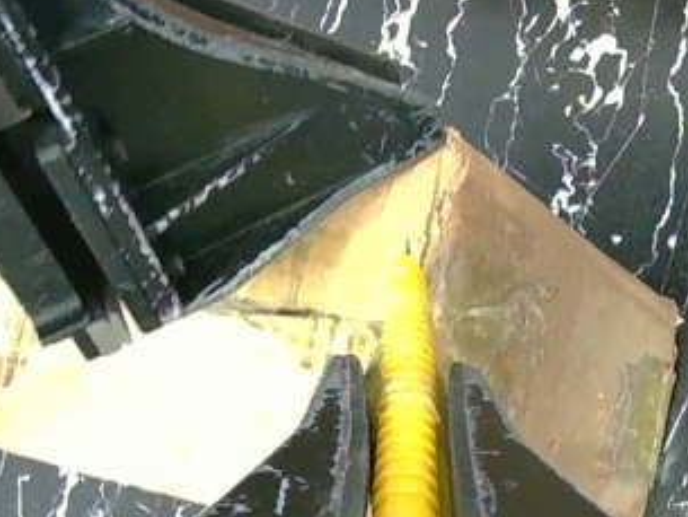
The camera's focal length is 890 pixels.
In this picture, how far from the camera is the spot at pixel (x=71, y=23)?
Around 15.8 cm.
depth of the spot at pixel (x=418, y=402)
Around 12.5 cm.
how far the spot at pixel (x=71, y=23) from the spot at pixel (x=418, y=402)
Around 9.0 cm.
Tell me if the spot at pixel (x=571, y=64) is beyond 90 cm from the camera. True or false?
False.
